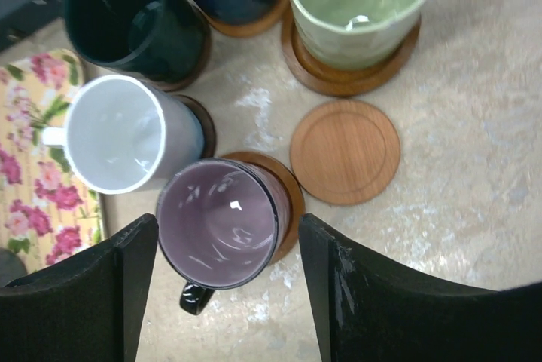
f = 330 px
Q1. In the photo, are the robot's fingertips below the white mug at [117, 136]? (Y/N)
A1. Y

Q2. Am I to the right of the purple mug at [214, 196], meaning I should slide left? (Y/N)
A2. Y

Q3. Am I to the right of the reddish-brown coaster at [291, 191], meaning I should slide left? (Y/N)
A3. N

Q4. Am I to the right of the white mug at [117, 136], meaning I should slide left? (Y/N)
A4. Y

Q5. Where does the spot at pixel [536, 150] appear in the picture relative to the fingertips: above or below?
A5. above

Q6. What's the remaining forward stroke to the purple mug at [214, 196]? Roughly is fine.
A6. 4 inches

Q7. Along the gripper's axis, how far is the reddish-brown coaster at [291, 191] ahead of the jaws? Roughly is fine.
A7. 4 inches

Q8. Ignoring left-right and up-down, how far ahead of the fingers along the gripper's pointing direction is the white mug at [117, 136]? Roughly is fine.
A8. 6 inches

